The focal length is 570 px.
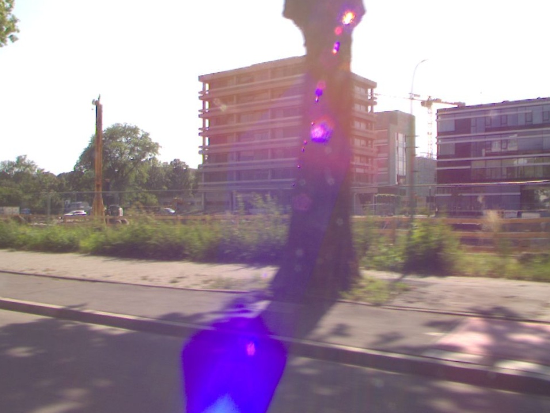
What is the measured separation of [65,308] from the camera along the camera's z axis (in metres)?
8.51

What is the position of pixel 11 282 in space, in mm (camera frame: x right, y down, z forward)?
(-5111, 1425, 11048)

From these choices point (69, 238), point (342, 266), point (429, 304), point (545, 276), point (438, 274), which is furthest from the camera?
point (69, 238)

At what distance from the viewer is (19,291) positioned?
395 inches

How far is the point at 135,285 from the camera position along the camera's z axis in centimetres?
1041

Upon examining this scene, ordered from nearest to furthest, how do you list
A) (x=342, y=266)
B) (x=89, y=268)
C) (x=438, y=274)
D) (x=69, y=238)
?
(x=342, y=266) < (x=438, y=274) < (x=89, y=268) < (x=69, y=238)

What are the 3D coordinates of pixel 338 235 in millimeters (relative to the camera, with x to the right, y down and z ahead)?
(991, 434, 8778)

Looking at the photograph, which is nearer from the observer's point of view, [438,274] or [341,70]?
[341,70]

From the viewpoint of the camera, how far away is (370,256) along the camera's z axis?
12.3 meters

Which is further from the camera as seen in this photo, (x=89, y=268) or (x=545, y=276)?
(x=89, y=268)

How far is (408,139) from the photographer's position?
40.9 ft

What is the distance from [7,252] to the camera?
56.5 feet

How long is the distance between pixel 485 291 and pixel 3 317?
7.33 m

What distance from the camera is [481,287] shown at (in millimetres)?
9334

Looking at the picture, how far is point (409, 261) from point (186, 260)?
5.80 m

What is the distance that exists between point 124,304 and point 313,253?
119 inches

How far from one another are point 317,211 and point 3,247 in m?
14.2

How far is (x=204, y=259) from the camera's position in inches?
568

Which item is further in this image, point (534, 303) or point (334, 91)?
point (334, 91)

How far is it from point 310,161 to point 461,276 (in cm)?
409

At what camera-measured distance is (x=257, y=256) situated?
43.8 feet

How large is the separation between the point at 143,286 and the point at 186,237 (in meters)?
4.72

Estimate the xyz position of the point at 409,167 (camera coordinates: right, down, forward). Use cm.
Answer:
(298, -82, 1250)
